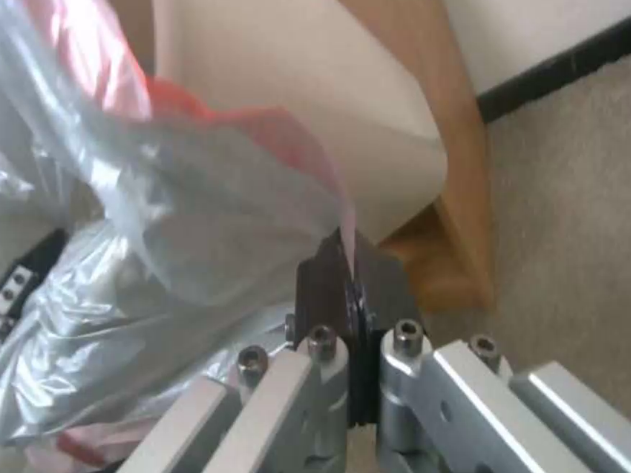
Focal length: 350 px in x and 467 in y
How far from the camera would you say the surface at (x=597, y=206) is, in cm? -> roughly 52.3 centimetres
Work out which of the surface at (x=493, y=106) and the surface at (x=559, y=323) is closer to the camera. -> the surface at (x=559, y=323)
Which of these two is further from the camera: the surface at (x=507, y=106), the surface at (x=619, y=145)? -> the surface at (x=507, y=106)
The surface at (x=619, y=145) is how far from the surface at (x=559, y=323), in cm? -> roughly 24.1 centimetres
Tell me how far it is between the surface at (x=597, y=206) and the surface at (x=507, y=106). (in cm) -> roughly 23.7 centimetres
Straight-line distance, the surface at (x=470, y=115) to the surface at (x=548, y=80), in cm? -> roughly 15.6 centimetres
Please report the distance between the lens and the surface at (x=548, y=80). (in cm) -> roughly 64.6 centimetres
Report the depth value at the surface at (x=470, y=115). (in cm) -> roughly 63.9 centimetres
